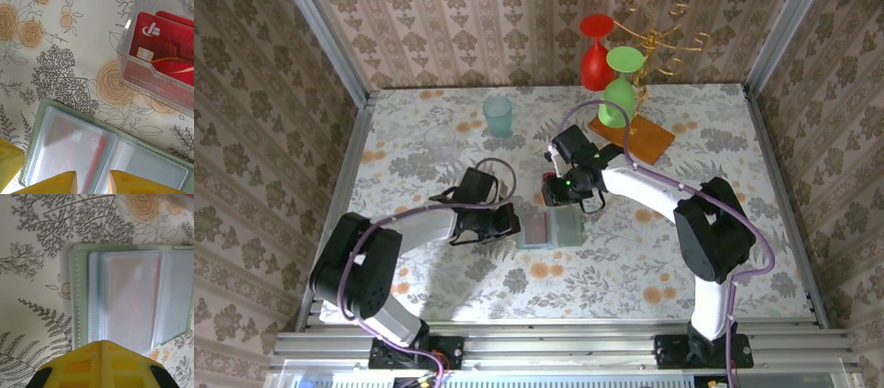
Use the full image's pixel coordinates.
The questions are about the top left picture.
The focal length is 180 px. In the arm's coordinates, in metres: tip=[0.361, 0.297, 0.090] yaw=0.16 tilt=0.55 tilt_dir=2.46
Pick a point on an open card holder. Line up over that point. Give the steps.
Open card holder: at (149, 166)
Spot straight below the gripper: (121, 149)
Error right in the image: about 0.023 m
Error up in the image: about -0.013 m
Image right, in the arm's axes = (cos(yaw), sin(yaw)) = (cos(0.16), sin(0.16)) = (0.987, 0.159)
Image up, in the arm's axes = (-sin(yaw), cos(yaw)) = (-0.159, 0.987)
Move = error right * image right + error up * image up = 0.023 * (0.987, 0.159) + (-0.013) * (-0.159, 0.987) = (0.025, -0.009) m
Goal = tip + move = (0.361, 0.297) + (0.025, -0.009) = (0.386, 0.288) m
Length of the move = sqrt(0.025^2 + (-0.009)^2) = 0.027 m
Lined up before moving (within 0.02 m)? 0.027 >= 0.02, so no
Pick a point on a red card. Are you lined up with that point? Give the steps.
Red card: at (96, 148)
Spot straight below the gripper: (121, 149)
Error right in the image: about -0.021 m
Error up in the image: about 0.000 m
Image right, in the arm's axes = (cos(yaw), sin(yaw)) = (cos(0.16), sin(0.16)) = (0.987, 0.159)
Image up, in the arm's axes = (-sin(yaw), cos(yaw)) = (-0.159, 0.987)
Move = error right * image right + error up * image up = -0.021 * (0.987, 0.159) + 0.000 * (-0.159, 0.987) = (-0.021, -0.003) m
Goal = tip + move = (0.361, 0.297) + (-0.021, -0.003) = (0.340, 0.294) m
Length of the move = sqrt((-0.021)^2 + (-0.003)^2) = 0.021 m
Lined up (within 0.02 m)? 0.021 >= 0.02, so no
